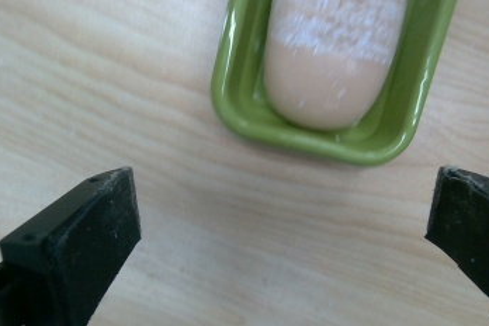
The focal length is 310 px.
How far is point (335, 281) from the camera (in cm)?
18.5
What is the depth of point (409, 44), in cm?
15.0
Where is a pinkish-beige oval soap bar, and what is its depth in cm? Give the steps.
Pixel: (332, 37)
Edge pixels: (264, 64), (389, 64)
Span in pixels = 389 - 264 = 125 px
Real span: about 5.2 cm
Distance from the camera = focal length * real span / span in pixels = 310 * 5.2 / 125 = 12.9 cm
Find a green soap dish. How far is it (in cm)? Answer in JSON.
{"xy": [367, 144], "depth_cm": 15.2}
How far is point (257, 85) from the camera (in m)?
0.156
